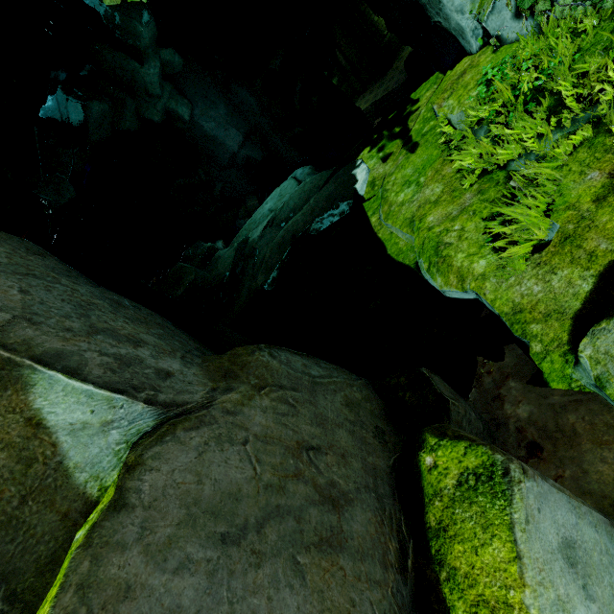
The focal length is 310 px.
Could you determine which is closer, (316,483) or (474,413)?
(316,483)

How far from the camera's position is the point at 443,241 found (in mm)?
4148

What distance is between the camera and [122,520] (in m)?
1.17

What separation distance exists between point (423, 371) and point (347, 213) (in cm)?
551

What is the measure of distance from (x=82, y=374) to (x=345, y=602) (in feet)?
5.25

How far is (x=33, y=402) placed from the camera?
1.43 metres

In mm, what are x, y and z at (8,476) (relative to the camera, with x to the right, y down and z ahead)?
(-1305, 740, 1341)

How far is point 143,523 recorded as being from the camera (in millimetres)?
1193

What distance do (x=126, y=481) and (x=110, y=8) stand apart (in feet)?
65.2

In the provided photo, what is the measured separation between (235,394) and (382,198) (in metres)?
5.68

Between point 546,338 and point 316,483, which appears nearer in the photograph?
point 316,483

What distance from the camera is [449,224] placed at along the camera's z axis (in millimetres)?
4246

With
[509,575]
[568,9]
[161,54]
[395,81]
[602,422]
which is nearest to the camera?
[509,575]

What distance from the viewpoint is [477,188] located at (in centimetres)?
429

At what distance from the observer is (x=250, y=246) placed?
12.7 meters

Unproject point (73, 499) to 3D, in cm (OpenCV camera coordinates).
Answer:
(-105, 86, 138)

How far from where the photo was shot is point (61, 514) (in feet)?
4.44

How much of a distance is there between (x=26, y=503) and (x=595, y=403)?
3491mm

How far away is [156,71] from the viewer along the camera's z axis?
609 inches

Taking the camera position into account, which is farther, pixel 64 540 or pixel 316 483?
pixel 316 483

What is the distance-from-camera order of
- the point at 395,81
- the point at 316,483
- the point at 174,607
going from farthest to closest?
the point at 395,81 → the point at 316,483 → the point at 174,607

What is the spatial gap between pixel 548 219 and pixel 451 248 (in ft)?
5.32

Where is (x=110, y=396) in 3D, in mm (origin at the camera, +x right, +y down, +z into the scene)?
(-965, 441, 1511)
